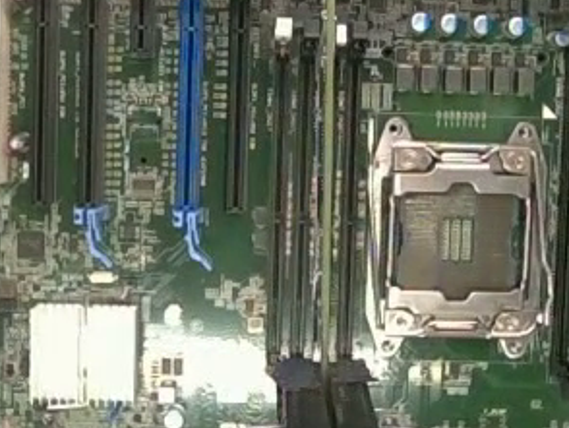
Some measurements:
(1) Find the distance between the surface at <519, 372> and the camera.
Solution: Close to 34.1cm.
(2) Taking depth into account, what's the distance between the processor socket at <451, 235> and the surface at <463, 202>?
Solution: Around 1.5cm, point to point.
(3) I'd like the distance from the camera to the processor socket at <451, 235>.
Solution: Somewhere near 32.9cm.
(4) At what distance from the camera does the surface at <196, 155> appear?
Solution: I'd estimate 31.7cm.
(5) Please tell me the depth of the surface at <463, 202> as seen from the camera.
Solution: The depth is 32.7cm.
(6) Depth to the surface at <401, 376>, please.
Solution: About 34.0cm from the camera.
(7) distance from camera to the surface at <531, 62>?
Solution: Roughly 32.1cm.
